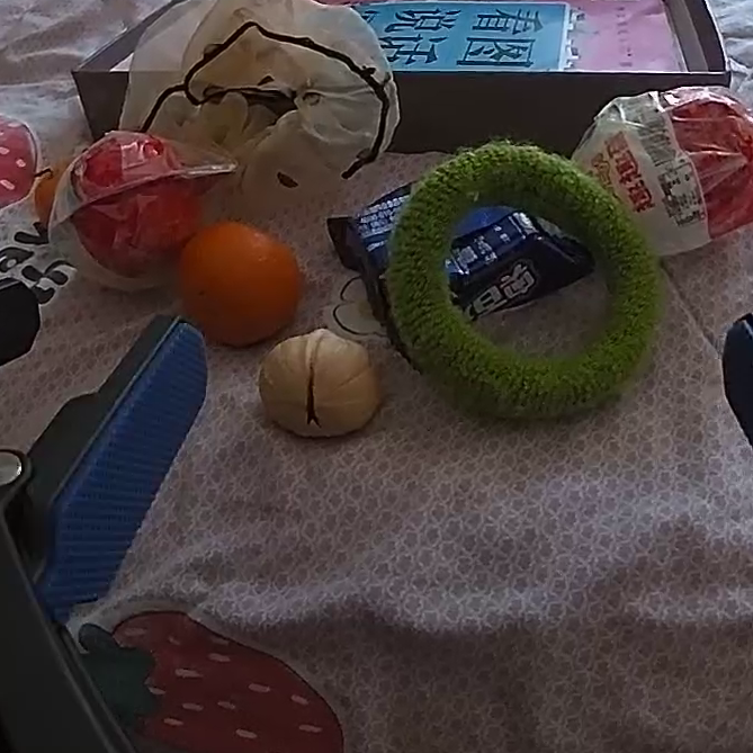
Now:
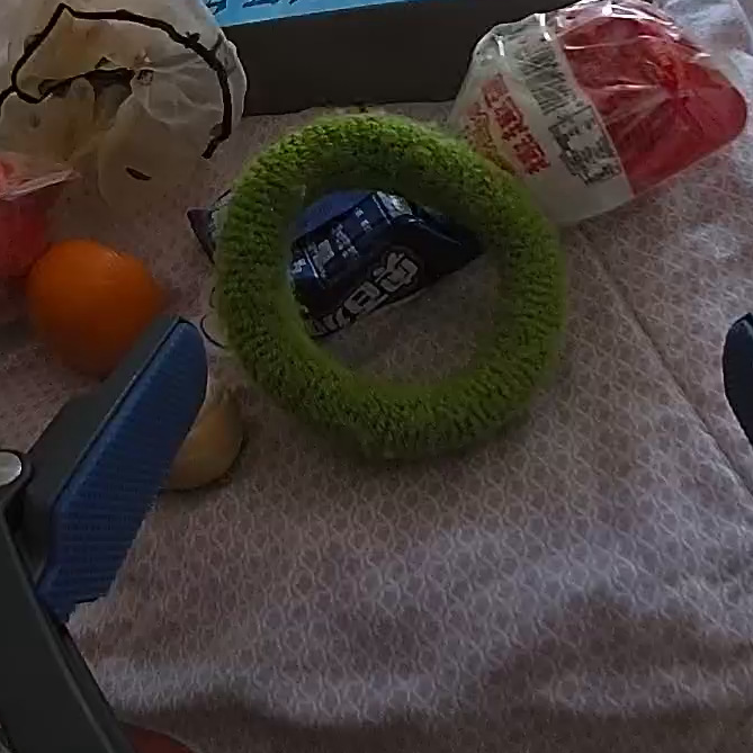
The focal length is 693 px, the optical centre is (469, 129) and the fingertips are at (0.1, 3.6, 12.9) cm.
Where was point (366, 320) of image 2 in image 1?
[488, 319]
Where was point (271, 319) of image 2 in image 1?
[437, 294]
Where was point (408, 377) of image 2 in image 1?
[530, 358]
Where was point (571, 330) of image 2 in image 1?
[656, 337]
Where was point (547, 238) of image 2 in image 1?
[650, 259]
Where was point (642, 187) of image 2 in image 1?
[716, 234]
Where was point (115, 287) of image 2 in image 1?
[271, 265]
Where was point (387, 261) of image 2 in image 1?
[514, 271]
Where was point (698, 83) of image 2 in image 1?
out of view
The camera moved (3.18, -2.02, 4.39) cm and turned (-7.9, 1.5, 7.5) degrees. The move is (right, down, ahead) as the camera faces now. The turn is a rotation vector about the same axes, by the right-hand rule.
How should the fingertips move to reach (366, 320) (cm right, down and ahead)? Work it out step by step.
Same point in image 1: (488, 319)
Lens distortion: small
Without the rotation = (488, 319) rotated by (7.9, -1.5, -7.5) degrees = (487, 217)
Shift in x = 487 - 366 = 121 px
Pixels from centre = 487 - 469 = 18 px
Depth = (focal length * move right - pixels from centre * move ahead) / shift = (693 * 3.18 - 18 * 4.39) / 121 = (2203.74 - 79.02) / 121 = 2124.72 / 121 = 17.6 cm
Right of the camera ~ -2.7 cm
Down from the camera ~ 5.0 cm
From the fingertips = (right, down, depth) - fingertips = (-2.7, 5.0, 17.6) - (0.1, 3.6, 12.9) = (-2.8, 1.4, 4.7) cm
Would the fingertips close on that exact spot? no
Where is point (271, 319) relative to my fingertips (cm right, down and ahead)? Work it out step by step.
Same point in image 1: (437, 294)
Lens distortion: noticeable, but triangulation still works here
Without the rotation = (437, 294) rotated by (7.9, -1.5, -7.5) degrees = (435, 200)
Shift in x = 435 - 271 = 164 px
Pixels from centre = 435 - 469 = -34 px
Depth = (focal length * move right - pixels from centre * move ahead) / shift = (693 * 3.18 - (-34) * 4.39) / 164 = (2203.74 - (-149.26)) / 164 = 2353 / 164 = 14.3 cm
Right of the camera ~ -4.3 cm
Down from the camera ~ 4.1 cm
From the fingertips = (right, down, depth) - fingertips = (-4.3, 4.1, 14.3) - (0.1, 3.6, 12.9) = (-4.4, 0.5, 1.4) cm
Would the fingertips close on that exact spot? maybe
